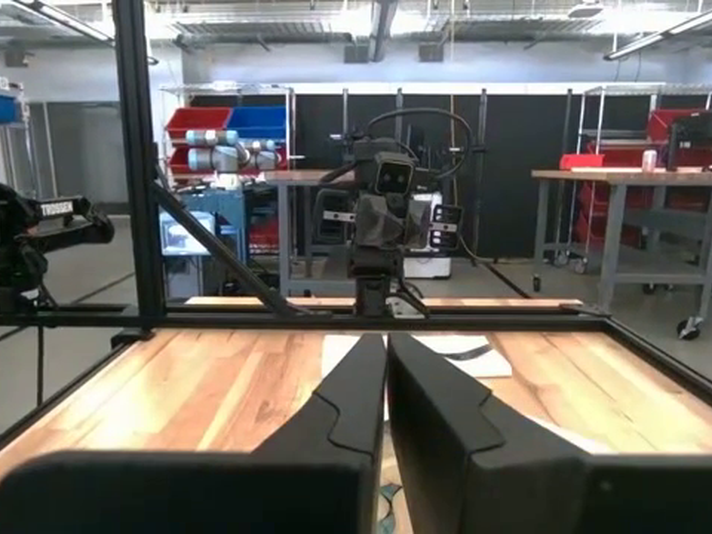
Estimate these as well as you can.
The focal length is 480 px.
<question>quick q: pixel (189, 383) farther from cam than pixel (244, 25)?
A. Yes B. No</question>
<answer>B</answer>
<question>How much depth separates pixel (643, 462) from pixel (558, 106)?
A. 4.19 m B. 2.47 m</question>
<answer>A</answer>
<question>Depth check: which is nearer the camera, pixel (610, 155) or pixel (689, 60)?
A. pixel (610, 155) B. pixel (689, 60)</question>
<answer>A</answer>
